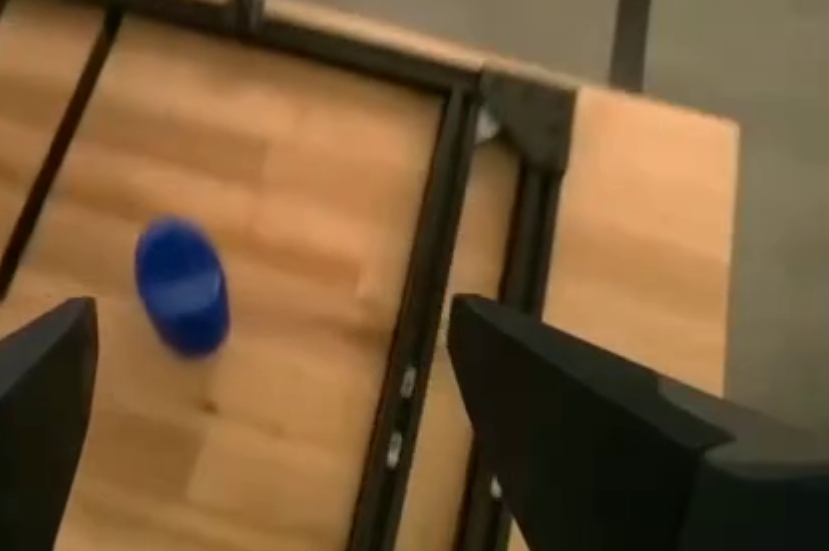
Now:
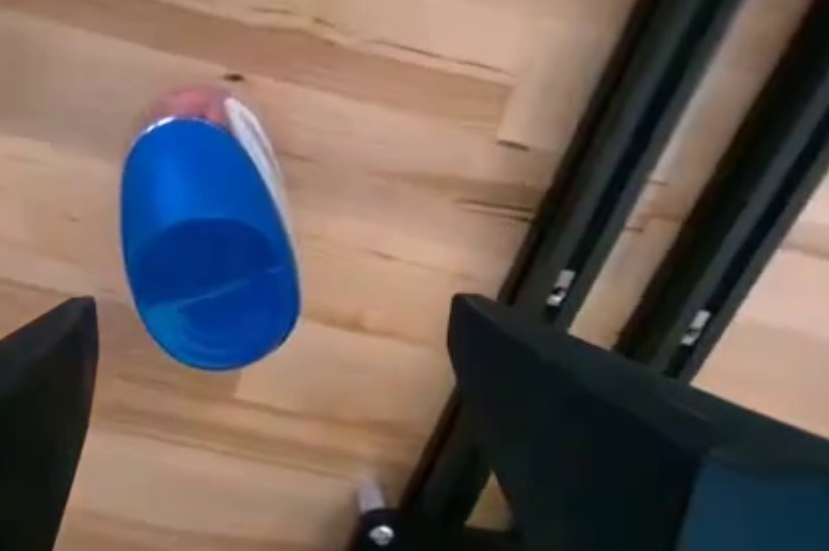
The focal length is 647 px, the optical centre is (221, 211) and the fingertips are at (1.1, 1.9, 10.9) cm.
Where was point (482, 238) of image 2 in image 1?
[359, 363]
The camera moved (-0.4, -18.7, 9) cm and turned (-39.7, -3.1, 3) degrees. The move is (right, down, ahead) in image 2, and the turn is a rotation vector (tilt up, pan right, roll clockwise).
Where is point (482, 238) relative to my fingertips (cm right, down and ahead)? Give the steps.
In image 1: (359, 363)
Lens distortion: small
Corrected for the turn = (359, 363) rotated by (39.7, 3.1, -3) degrees = (408, -122)
Disparity in y = -122 − 238 = -360 px
Pixels from centre = -122 − 211 = -333 px
Depth = (focal length × move down − pixels from centre × move ahead) ÷ disparity = (647 × (-18.7) − (-333) × 9) ÷ (-360) = (-12098.9 − (-2997)) ÷ (-360) = -9101.9 ÷ (-360) = 25.3 cm
Right of the camera = (x − centre x) × depth ÷ focal length = (482 − 221) × 25.3 ÷ 647 = 10.2 cm
Down from the camera = (y − centre y) × depth ÷ focal length = (238 − 211) × 25.3 ÷ 647 = 1.1 cm
Offset = (right, down, depth) − fingertips = (10.2, 1.1, 25.3) − (1.1, 1.9, 10.9) = (9.1, -0.8, 14.4) cm
Would the fingertips close on that exact spot? no
